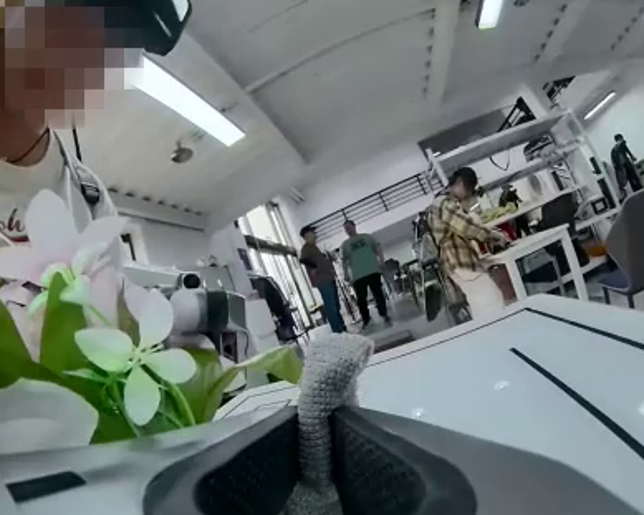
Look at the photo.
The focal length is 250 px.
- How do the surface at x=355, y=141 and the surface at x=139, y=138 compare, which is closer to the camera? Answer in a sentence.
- Looking at the surface at x=355, y=141 and the surface at x=139, y=138, the camera sits closer to the surface at x=139, y=138.
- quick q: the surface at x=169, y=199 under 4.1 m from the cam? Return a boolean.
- true
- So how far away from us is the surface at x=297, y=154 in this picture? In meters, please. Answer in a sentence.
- From the lens, the surface at x=297, y=154 is about 3.03 m away.
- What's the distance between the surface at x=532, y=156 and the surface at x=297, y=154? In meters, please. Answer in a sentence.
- The segment joining the surface at x=532, y=156 and the surface at x=297, y=154 has a length of 2.88 m.
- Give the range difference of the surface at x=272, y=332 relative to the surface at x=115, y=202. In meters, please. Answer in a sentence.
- Taking the surface at x=115, y=202 as the reference, the surface at x=272, y=332 is farther away by 1.17 m.
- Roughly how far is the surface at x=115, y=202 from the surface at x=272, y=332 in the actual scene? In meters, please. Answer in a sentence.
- Measured point to point, the surface at x=115, y=202 and the surface at x=272, y=332 are 2.67 m apart.
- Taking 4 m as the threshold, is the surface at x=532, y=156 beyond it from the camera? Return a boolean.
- false
